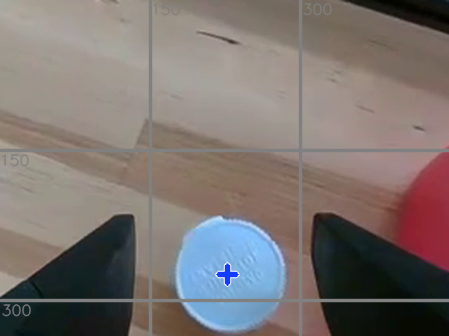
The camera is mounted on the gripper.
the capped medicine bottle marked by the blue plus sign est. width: 1 inch
